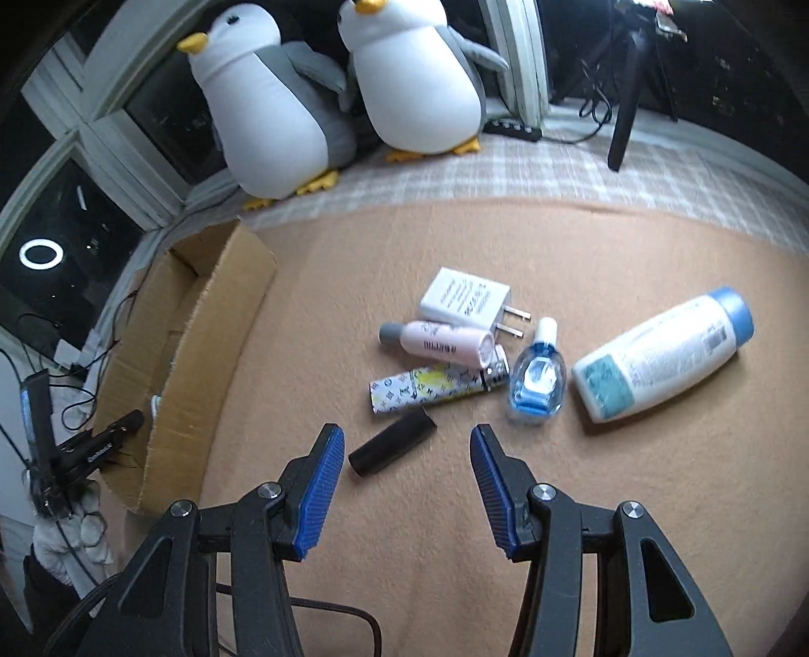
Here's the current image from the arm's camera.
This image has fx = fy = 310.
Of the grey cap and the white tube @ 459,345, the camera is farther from the grey cap.
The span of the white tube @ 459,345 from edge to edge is 1.9 cm.
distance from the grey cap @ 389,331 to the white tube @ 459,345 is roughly 5.1 cm
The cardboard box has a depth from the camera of 15.6 cm.
